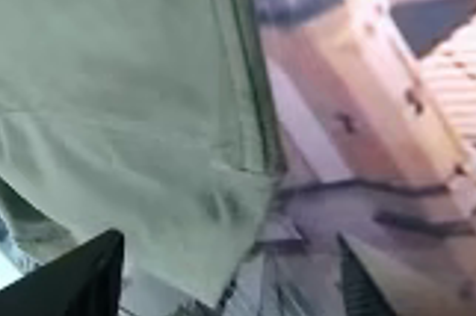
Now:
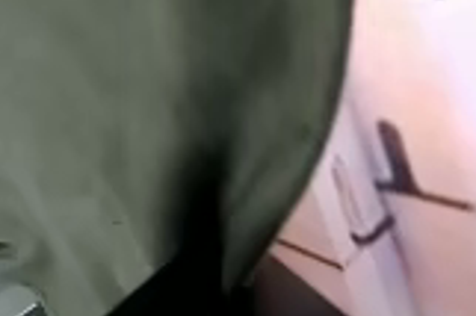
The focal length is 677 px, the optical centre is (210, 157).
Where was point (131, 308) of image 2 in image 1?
on the gripper
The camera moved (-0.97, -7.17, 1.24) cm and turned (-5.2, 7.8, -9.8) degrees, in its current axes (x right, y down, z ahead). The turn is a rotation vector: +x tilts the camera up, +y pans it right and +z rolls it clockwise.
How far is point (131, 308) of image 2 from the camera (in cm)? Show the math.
Same point in image 1: it moves with the camera, so can't triangulate
Depth: about 14.2 cm
